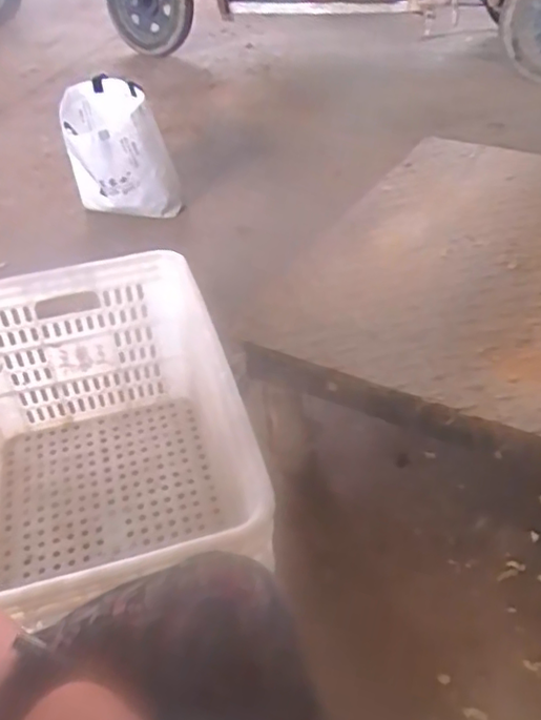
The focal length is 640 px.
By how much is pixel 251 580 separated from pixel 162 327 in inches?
27.84

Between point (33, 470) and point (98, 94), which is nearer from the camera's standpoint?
point (33, 470)

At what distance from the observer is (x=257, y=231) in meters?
1.41

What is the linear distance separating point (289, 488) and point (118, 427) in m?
0.31

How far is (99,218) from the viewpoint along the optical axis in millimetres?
1688

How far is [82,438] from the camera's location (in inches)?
40.44

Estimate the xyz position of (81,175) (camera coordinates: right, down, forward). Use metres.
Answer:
(-0.459, -0.449, 1.562)

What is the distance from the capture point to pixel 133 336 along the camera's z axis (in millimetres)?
985

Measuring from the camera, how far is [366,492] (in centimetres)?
92.9

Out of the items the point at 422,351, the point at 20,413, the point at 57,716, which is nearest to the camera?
the point at 57,716

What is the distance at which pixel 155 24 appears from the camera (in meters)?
2.49

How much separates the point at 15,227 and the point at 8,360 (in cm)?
85.7

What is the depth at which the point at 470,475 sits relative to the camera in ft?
3.09

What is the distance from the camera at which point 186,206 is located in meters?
1.67

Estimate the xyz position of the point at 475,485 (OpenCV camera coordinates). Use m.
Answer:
(0.297, 0.181, 0.930)

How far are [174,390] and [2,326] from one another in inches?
11.08

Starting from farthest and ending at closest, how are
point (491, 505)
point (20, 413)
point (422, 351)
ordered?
point (20, 413)
point (491, 505)
point (422, 351)

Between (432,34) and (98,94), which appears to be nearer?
(98,94)

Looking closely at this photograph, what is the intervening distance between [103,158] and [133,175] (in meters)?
0.08

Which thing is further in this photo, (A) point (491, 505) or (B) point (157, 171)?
(B) point (157, 171)

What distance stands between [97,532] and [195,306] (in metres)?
0.34

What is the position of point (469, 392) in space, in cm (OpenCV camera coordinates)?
(23.5, 3.8, 75.8)

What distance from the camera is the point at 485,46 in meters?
2.51
